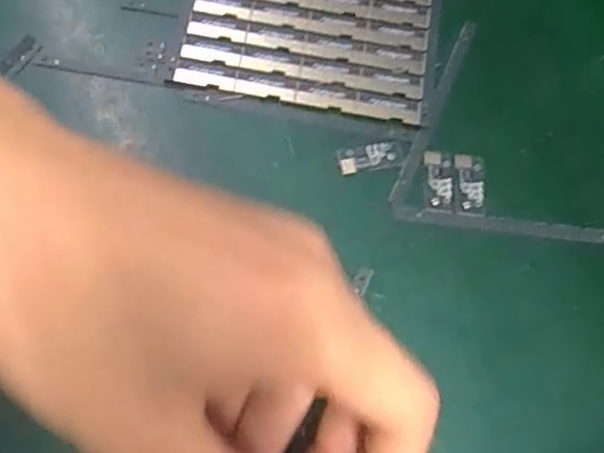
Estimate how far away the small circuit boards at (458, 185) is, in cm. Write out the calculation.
Edges: (457, 153), (457, 212)
True size: about 2.3 cm
Apparent size = 212 - 153 = 59 px
Focal length: about 690 px
Depth = focal length * true size / apparent size = 690 * 2.3 / 59 = 26.9 cm
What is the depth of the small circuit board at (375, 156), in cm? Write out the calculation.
Edges: (337, 163), (407, 150)
True size: about 2.8 cm
Apparent size = sqrt((407 - 337)^2 + (163 - 150)^2) = 71 px
Depth = focal length * true size / apparent size = 690 * 2.8 / 71 = 27.2 cm
